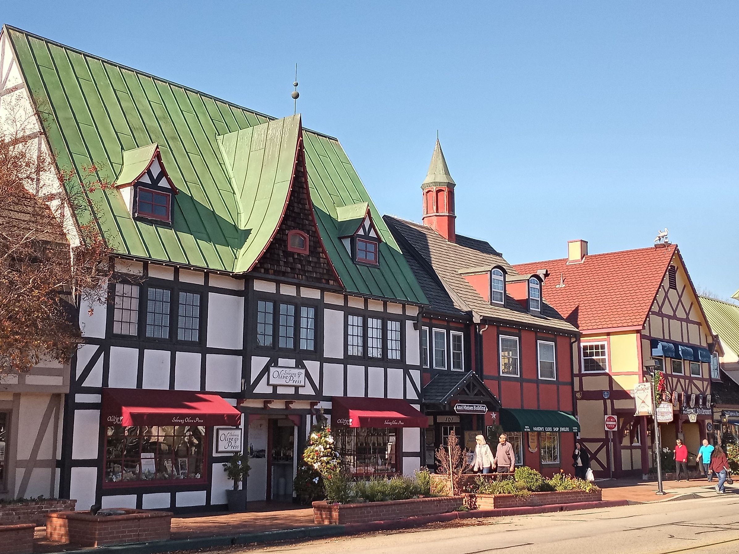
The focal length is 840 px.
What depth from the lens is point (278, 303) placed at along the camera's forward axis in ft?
77.9

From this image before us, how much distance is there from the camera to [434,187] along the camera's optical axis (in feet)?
131

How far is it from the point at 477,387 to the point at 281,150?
10853mm

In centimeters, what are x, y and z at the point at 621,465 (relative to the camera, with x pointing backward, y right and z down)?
(-3870, 1162, 871)

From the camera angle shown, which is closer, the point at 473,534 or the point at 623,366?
the point at 473,534

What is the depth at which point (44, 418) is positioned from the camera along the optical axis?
18906 mm

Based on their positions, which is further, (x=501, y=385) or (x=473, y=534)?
(x=501, y=385)

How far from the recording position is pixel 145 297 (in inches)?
821

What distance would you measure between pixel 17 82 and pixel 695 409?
113 ft

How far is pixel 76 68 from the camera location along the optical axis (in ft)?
79.8

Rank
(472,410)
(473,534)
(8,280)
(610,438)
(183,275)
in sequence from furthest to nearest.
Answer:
(610,438)
(472,410)
(183,275)
(473,534)
(8,280)

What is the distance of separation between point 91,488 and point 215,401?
12.2ft

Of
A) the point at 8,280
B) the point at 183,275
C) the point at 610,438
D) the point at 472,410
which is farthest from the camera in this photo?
the point at 610,438

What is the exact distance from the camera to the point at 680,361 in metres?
42.3

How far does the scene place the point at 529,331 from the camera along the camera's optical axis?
1361 inches

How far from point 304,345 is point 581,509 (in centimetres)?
927

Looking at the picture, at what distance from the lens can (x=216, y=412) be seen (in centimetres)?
2089

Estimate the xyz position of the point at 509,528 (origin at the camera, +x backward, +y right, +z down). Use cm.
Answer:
(-1872, 311, 562)

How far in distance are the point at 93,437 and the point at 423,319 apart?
1337 cm

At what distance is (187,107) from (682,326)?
28.3 m

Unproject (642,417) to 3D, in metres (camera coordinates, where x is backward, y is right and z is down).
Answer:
(-39.26, 12.78, 6.59)

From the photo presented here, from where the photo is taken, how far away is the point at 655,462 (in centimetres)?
4063
